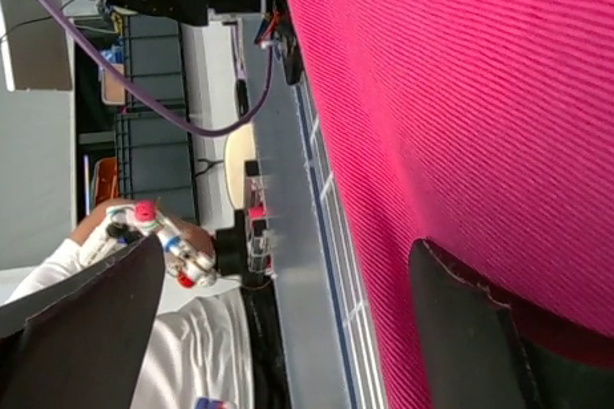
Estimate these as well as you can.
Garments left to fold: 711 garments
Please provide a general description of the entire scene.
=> The view is turned on its side, with two dark gripper fingers at the edges and bright pink ribbed fabric filling much of the right side. On the left, a person in a white top is beside a white device with red parts, near dark shelving. A purple cable hangs across the upper part of the view, and a long grey metal surface runs beside the fabric.
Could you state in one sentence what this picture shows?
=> The picture shows a gripper close to a piece of pink ribbed fabric, with a person in white clothing and a cluttered workspace in the background.
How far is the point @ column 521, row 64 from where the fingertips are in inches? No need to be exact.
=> It measures 3 inches.
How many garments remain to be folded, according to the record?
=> 711 garments
